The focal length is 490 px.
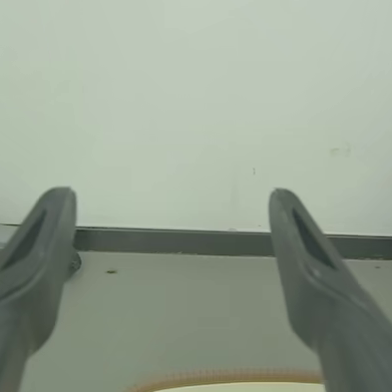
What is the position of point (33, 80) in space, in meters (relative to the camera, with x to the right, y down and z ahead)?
(-0.230, -0.165, 0.674)

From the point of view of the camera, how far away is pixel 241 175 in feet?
2.546

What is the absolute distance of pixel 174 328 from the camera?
725 mm

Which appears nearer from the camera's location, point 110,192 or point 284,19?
point 284,19

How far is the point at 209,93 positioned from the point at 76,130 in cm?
20.7

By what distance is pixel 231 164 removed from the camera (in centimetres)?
76.5

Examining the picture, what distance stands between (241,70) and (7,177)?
15.84 inches

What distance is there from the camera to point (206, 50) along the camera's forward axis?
65.9 cm

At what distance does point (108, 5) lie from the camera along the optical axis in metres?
0.621

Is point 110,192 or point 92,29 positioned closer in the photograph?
point 92,29

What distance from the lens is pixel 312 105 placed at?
2.333ft

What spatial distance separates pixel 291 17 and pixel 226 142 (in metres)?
0.202

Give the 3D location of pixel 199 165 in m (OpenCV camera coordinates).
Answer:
(0.007, -0.047, 0.765)

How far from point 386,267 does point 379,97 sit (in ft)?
1.036

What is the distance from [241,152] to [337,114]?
15.0cm

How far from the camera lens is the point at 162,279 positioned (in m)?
0.804

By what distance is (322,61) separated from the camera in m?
0.675

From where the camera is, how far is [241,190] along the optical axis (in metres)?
0.794

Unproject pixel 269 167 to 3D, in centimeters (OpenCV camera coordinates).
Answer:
(11.7, -4.5, 76.9)

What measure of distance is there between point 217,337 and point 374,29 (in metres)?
0.481
